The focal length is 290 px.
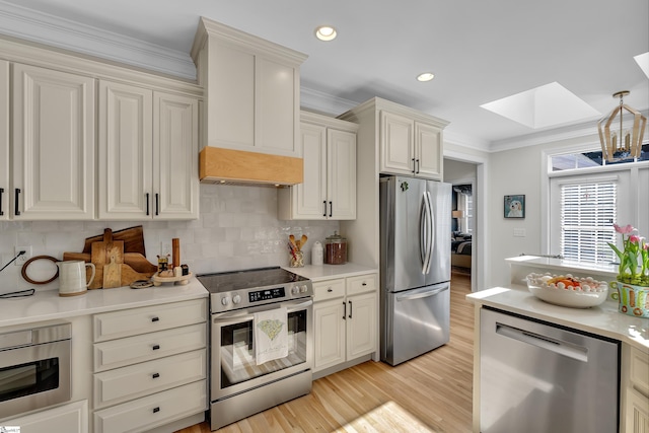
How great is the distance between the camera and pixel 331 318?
253 cm

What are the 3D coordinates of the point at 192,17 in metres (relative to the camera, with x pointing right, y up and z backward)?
(-0.87, 1.31, -1.94)

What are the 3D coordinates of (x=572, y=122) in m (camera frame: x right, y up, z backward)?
(3.31, 1.26, -3.93)

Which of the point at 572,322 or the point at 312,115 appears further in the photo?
the point at 312,115

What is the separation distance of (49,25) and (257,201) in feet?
5.97

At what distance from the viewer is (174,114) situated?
2.12 meters

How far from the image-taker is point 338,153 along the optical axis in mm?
2926

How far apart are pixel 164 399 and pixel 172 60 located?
2.45 meters

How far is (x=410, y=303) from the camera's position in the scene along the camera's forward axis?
9.39 ft

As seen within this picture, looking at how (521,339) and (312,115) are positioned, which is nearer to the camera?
(521,339)

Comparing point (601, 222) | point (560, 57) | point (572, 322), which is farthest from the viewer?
point (601, 222)

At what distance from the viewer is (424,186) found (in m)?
2.95

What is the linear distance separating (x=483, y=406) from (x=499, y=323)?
535mm

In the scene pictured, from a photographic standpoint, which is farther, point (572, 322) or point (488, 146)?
point (488, 146)

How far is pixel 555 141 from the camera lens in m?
4.33

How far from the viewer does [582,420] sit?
4.64 ft

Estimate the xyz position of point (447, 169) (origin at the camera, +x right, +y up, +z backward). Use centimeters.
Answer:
(250, 95, -597)

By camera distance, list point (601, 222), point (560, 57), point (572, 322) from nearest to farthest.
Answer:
point (572, 322), point (560, 57), point (601, 222)

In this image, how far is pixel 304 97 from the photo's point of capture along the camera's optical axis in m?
3.02

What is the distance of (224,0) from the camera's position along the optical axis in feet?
5.84

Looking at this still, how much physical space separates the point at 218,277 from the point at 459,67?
2724mm

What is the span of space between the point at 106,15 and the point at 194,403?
259 cm

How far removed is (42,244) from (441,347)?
141 inches
